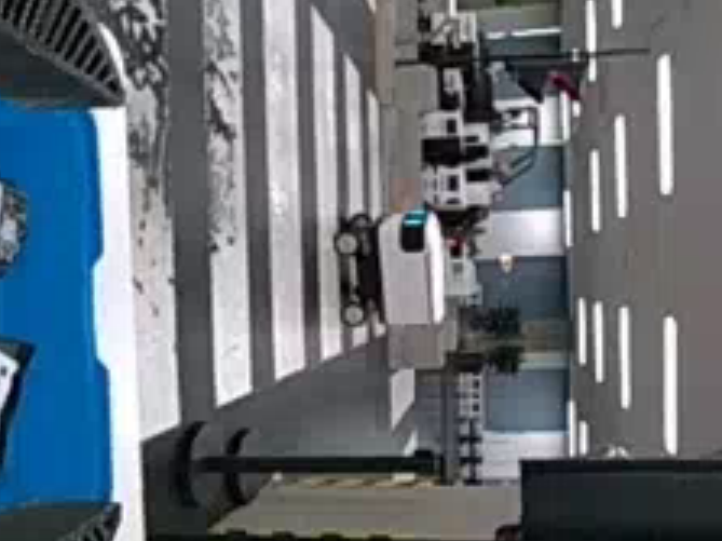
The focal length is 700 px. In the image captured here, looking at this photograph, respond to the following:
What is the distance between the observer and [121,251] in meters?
0.717

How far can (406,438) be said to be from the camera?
307.40 inches

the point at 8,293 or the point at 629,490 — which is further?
the point at 629,490

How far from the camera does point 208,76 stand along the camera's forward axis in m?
2.859

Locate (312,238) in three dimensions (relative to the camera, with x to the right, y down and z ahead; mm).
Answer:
(-293, -193, 4293)

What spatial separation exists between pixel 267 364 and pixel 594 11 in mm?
7203

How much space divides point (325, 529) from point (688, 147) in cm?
479.2

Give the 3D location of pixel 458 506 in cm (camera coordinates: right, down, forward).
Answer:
(40.9, 99.8, 289.5)

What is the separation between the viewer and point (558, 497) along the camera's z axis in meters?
1.735

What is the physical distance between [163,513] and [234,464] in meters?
0.351

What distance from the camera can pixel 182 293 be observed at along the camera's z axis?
2.553m

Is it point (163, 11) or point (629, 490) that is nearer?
point (629, 490)

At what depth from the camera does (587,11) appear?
876.2 cm

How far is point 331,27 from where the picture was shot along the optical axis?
490.2 centimetres

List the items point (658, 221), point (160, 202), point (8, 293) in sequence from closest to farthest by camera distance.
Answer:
point (8, 293) < point (160, 202) < point (658, 221)

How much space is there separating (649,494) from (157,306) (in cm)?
161.5

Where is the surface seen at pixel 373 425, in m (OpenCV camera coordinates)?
(0.114, 1.361, 6.062)

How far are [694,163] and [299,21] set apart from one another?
3465 millimetres

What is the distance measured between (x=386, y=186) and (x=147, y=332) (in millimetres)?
4901

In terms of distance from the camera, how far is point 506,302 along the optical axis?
35.537ft

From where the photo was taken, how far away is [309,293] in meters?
4.152

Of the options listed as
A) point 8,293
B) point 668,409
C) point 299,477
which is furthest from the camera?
point 668,409

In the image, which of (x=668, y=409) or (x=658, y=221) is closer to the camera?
(x=668, y=409)
